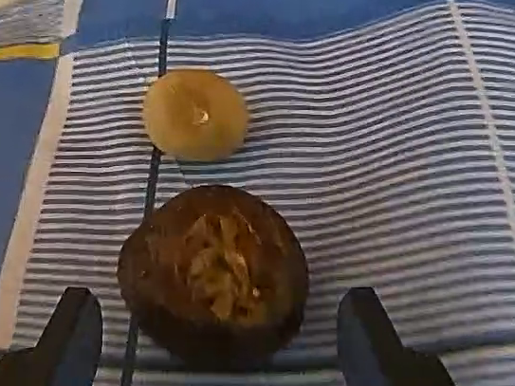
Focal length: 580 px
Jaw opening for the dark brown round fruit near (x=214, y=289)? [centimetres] 3.9 centimeters
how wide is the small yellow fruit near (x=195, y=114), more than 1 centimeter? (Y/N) Y
